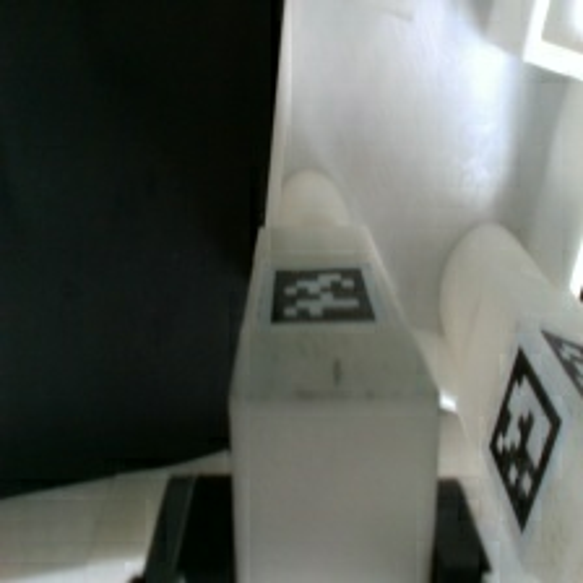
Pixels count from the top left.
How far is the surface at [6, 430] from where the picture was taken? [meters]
0.178 m.
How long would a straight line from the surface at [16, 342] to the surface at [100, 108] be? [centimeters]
6.9 cm.
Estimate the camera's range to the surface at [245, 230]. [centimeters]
15.7 cm.
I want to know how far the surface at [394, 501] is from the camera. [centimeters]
6.6 cm.
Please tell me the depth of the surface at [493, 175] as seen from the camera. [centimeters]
15.3 cm.
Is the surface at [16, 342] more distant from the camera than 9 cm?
Yes.
